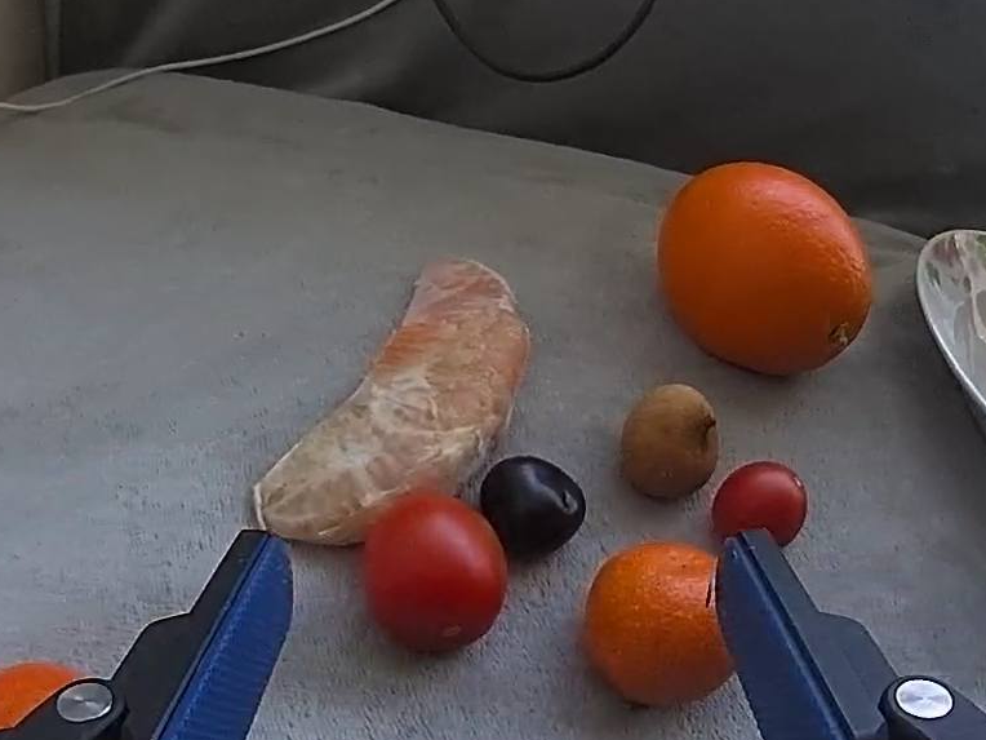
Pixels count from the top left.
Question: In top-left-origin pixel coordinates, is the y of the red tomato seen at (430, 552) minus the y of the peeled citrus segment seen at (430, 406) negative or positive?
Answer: Positive.

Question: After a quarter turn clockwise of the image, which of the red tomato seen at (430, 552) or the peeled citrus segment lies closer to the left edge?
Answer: The red tomato.

